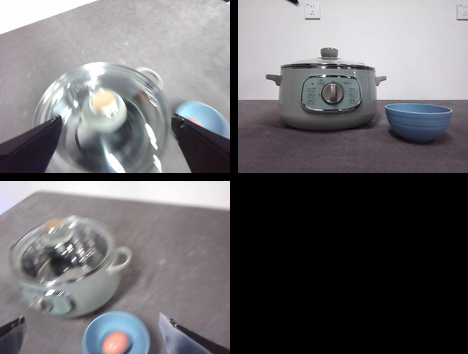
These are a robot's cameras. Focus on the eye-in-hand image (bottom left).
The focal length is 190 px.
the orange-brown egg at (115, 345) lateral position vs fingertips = Right by 40 mm.
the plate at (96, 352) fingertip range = 272 mm.
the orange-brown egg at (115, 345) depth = 372 mm.
